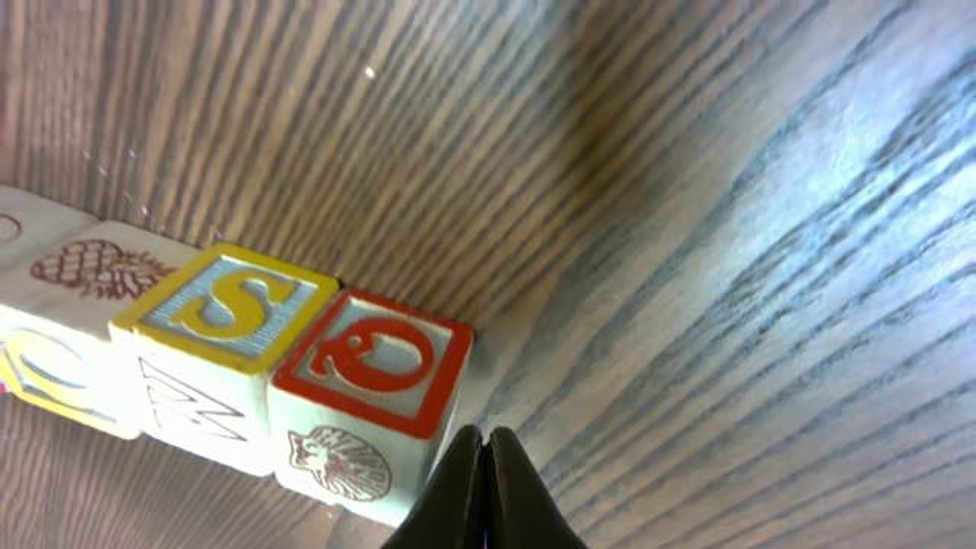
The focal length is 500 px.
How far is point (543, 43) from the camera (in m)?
0.072
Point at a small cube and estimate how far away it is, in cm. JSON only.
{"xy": [363, 383], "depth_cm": 8.9}
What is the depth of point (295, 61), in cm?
8.3
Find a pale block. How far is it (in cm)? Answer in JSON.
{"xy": [205, 336], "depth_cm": 8.9}
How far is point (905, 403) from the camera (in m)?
0.090
